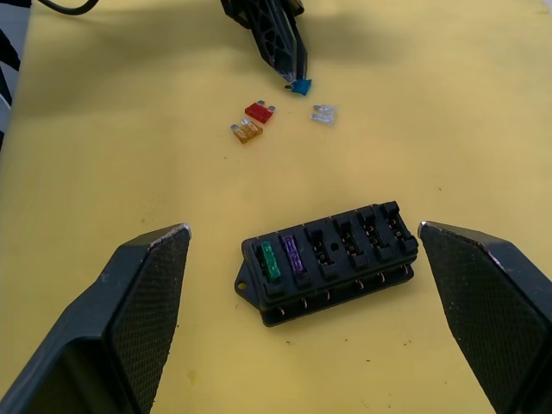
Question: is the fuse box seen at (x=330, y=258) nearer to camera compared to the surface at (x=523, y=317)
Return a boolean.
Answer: false

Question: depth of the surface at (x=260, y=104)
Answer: ~25.4 cm

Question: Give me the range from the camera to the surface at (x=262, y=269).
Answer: ~17.2 cm

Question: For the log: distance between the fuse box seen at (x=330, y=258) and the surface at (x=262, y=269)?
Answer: ~3.6 cm

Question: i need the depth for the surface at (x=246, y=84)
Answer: ~26.6 cm

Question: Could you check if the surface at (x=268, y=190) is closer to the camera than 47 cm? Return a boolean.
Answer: true

